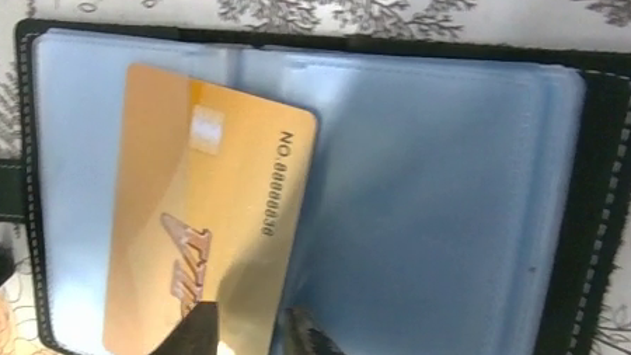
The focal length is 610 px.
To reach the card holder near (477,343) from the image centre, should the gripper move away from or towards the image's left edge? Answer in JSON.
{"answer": "away from"}

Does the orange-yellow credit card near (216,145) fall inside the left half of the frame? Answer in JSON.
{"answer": "yes"}

